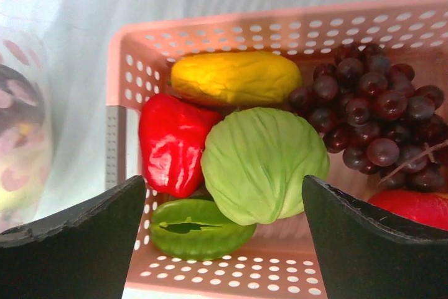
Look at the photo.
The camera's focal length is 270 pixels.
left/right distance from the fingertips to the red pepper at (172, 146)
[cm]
left 4.3
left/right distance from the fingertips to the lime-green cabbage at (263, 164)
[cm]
right 2.7
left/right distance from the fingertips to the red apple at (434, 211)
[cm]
right 13.9
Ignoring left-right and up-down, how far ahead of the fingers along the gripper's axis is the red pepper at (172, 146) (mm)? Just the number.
62
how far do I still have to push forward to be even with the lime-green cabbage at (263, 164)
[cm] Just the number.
2.5
